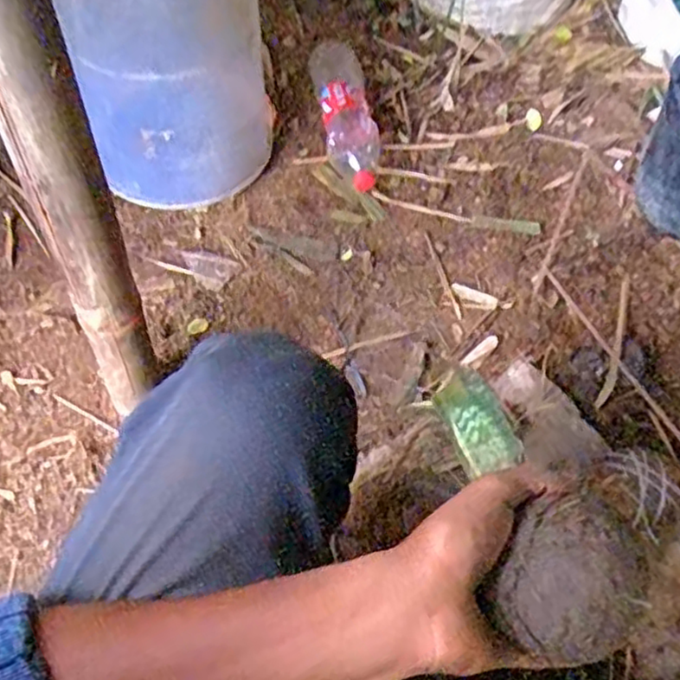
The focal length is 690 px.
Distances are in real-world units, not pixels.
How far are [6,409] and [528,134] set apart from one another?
0.906 meters

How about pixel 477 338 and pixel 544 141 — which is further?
pixel 544 141

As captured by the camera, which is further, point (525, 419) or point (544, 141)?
point (544, 141)

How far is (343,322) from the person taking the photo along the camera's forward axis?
984 mm

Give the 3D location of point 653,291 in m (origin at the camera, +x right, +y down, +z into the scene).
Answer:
(0.441, -0.068, 0.985)

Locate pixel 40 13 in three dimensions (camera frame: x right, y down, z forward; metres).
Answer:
(-0.189, -0.206, 0.433)

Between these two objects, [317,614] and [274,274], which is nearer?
[317,614]

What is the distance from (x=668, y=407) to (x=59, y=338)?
2.656 feet

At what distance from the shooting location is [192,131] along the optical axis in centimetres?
97.9

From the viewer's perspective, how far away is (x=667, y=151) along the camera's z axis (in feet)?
2.030

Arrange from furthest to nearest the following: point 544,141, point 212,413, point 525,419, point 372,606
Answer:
point 544,141, point 525,419, point 212,413, point 372,606

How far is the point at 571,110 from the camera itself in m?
1.171

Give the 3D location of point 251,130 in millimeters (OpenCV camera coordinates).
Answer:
(-131, -308, 1014)

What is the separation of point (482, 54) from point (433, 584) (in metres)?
1.164

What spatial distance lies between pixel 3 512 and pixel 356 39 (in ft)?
3.362

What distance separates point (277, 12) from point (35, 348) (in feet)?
2.297

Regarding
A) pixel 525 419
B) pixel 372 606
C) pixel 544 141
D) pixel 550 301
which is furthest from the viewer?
pixel 544 141

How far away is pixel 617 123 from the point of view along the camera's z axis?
3.758 ft

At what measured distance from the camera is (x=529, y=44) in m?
1.289

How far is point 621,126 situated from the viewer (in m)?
1.142

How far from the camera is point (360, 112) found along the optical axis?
1139 mm

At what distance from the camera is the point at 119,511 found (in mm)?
374

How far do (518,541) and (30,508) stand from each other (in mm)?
656
